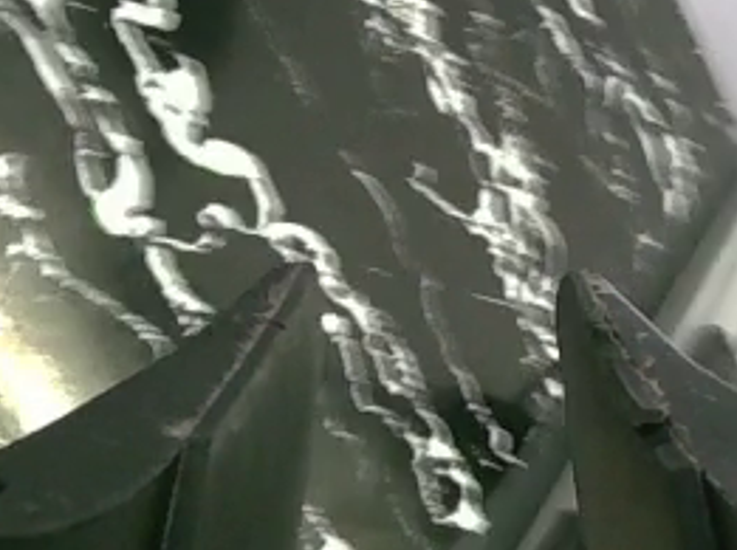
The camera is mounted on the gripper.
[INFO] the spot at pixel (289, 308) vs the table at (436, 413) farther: the table at (436, 413)
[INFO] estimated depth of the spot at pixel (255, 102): 0.39 m
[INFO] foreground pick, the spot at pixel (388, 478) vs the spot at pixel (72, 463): the spot at pixel (72, 463)
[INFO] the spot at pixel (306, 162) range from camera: 0.40 m
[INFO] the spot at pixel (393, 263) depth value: 0.43 m
